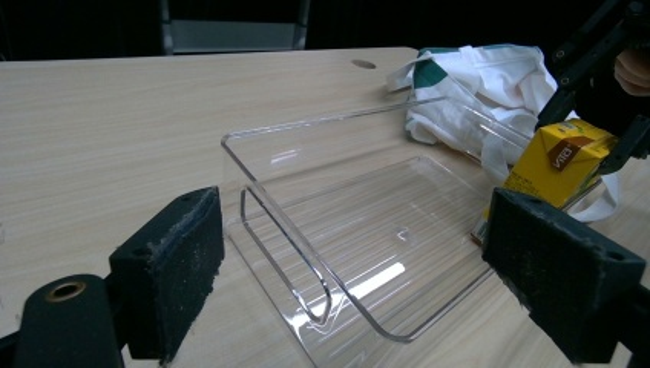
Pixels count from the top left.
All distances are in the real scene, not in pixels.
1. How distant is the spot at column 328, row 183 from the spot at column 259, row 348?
A string stretched from the spot at column 259, row 348 to the spot at column 328, row 183 would measure 6.8in.
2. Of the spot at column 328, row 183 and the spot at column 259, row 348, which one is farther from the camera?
Of the pair the spot at column 259, row 348 and the spot at column 328, row 183, the one farther out is the spot at column 328, row 183.
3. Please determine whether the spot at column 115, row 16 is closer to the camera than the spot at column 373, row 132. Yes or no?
no
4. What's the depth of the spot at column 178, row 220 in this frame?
The distance from the camera to the spot at column 178, row 220 is 3.0in.
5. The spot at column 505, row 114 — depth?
The camera is separated from the spot at column 505, row 114 by 18.6in.
